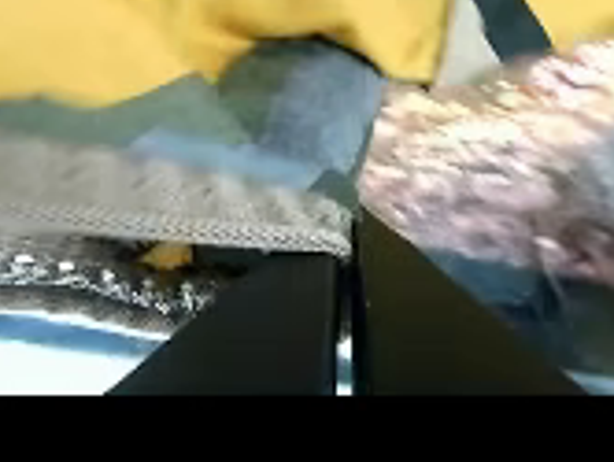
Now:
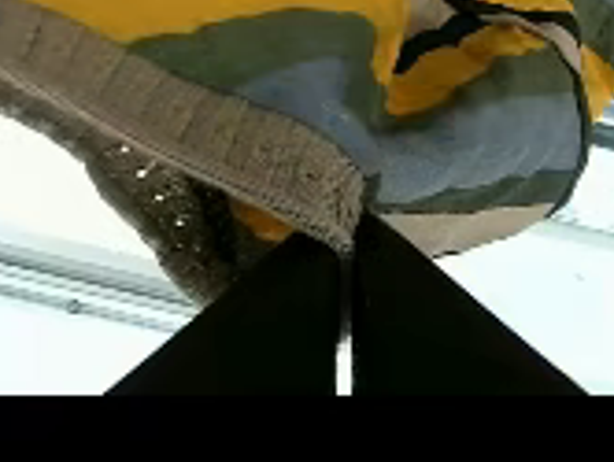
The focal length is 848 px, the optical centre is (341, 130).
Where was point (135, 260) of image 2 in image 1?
out of view
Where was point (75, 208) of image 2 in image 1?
out of view
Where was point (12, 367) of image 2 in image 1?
out of view
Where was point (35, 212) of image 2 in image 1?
out of view
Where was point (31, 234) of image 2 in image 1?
out of view
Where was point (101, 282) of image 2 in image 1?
out of view
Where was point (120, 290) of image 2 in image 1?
out of view
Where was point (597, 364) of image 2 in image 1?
out of view
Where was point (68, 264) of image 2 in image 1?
out of view
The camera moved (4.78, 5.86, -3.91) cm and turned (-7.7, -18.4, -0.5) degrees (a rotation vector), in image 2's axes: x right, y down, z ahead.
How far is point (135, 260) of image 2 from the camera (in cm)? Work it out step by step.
Match in image 1: out of view, so can't triangulate
Estimated depth ~ 42.0 cm
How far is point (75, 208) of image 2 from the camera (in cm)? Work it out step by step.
Match in image 1: out of view, so can't triangulate
Estimated depth ~ 41.2 cm
